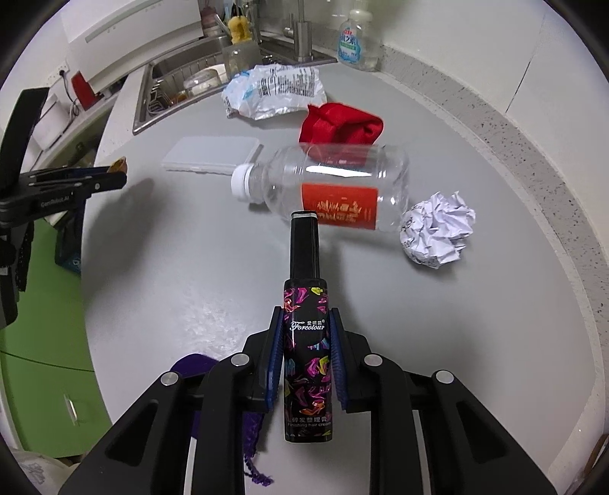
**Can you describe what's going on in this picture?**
A gripper is over a grey countertop, with a slim black container with a colourful pattern between its jaws. Various items lie on the counter, and a sink is visible at the back. Green cabinets and part of another robot arm or gripper can be seen on the left.

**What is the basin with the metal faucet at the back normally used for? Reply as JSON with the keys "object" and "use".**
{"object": "sink", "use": "washing dishes and other items"}

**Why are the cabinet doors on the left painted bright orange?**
They're green, not orange.

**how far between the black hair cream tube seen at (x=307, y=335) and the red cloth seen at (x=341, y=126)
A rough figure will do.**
Roughly 6 inches.

